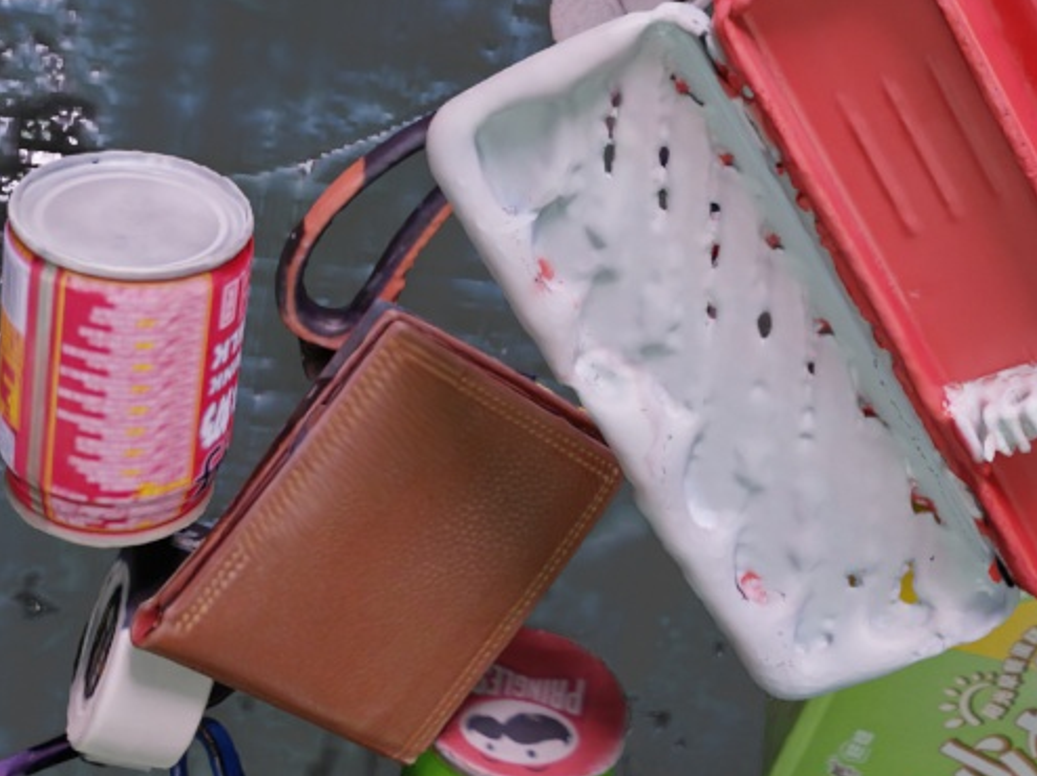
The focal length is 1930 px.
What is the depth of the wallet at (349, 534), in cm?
56.4
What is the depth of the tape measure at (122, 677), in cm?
59.0
